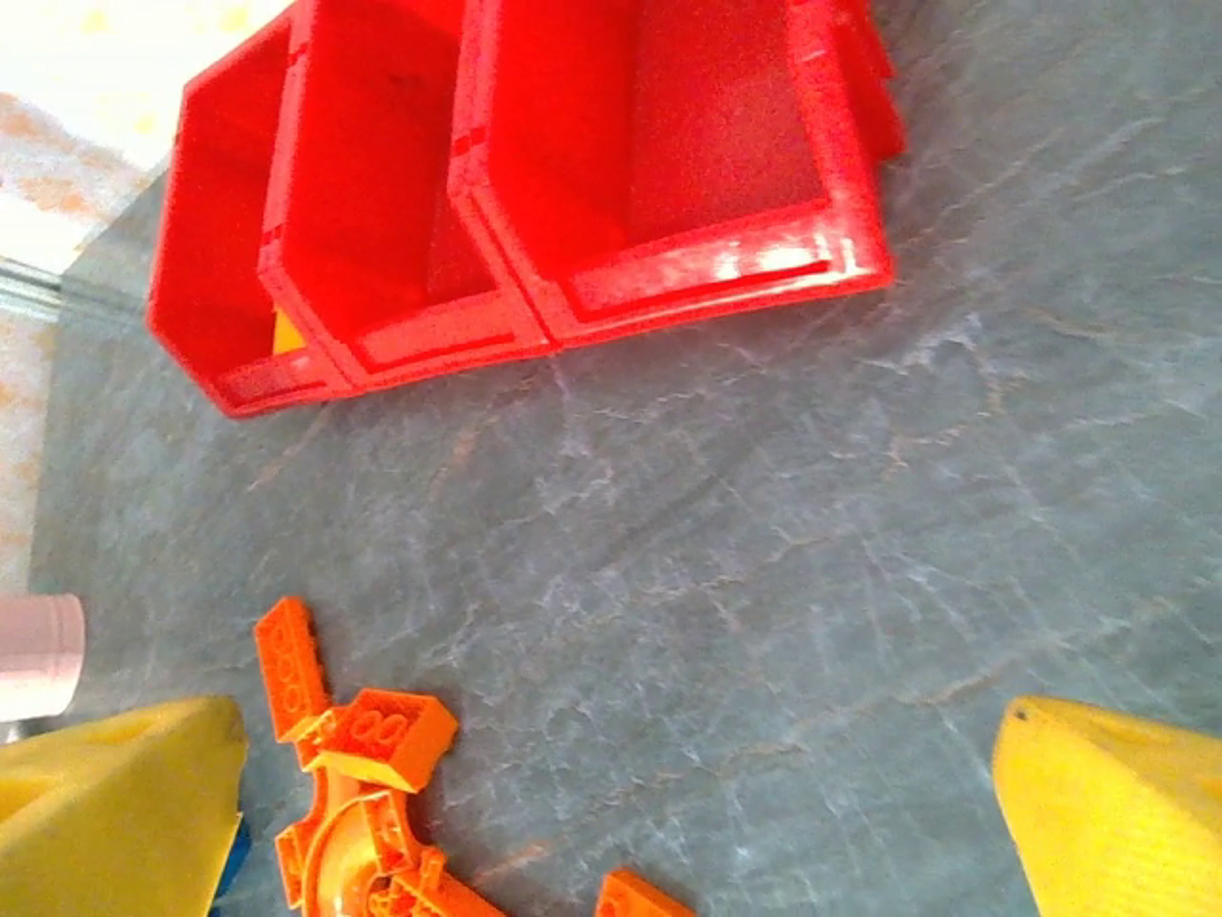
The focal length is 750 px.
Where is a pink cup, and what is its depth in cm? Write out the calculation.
Location: (39, 650)
Edges: (42, 595), (42, 717)
Apparent span = 717 - 595 = 122 px
Actual span ~ 8.7 cm
Depth = focal length * actual span / apparent span = 750 * 8.7 / 122 = 53.5 cm
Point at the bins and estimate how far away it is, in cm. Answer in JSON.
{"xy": [669, 287], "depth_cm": 24.3}
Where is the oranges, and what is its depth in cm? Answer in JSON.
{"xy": [363, 755], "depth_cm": 29.3}
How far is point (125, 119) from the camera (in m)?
0.599
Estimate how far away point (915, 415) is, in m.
0.225
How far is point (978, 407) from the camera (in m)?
0.215
